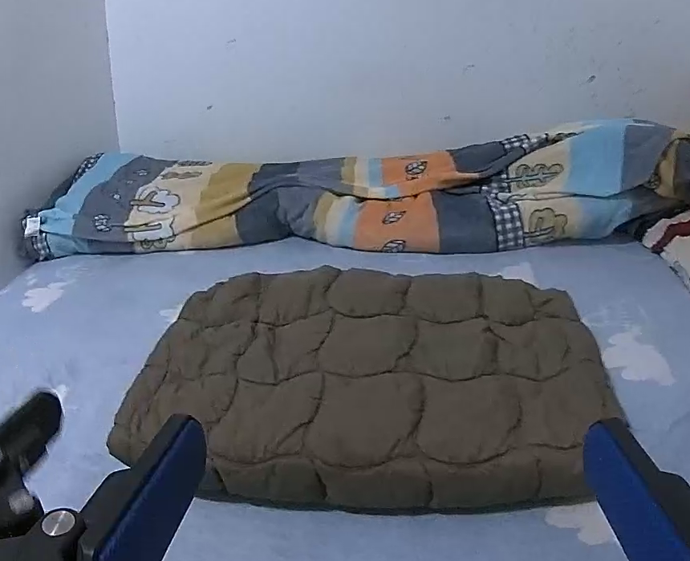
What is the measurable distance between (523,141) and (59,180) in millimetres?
1248

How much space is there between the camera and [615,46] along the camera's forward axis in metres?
1.123

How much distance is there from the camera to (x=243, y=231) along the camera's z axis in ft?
3.382

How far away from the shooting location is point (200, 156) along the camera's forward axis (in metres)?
1.492

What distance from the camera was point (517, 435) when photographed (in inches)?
14.87

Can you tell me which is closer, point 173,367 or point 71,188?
point 173,367

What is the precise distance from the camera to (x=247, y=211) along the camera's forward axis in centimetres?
102.6

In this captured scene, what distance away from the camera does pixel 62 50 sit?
1121mm

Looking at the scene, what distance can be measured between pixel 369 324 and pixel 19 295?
83.6cm

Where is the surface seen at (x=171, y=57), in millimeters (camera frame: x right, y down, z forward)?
(-568, -701, 1358)

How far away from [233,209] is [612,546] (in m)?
0.929

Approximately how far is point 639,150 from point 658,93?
21.49 inches

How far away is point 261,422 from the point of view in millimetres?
427

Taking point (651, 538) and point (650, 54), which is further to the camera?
point (650, 54)

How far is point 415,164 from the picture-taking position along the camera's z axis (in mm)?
1096

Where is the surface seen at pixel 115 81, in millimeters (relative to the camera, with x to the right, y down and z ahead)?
(-790, -661, 1412)

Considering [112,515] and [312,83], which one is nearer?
[112,515]

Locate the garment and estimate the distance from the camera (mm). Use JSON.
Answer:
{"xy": [371, 385], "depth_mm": 443}
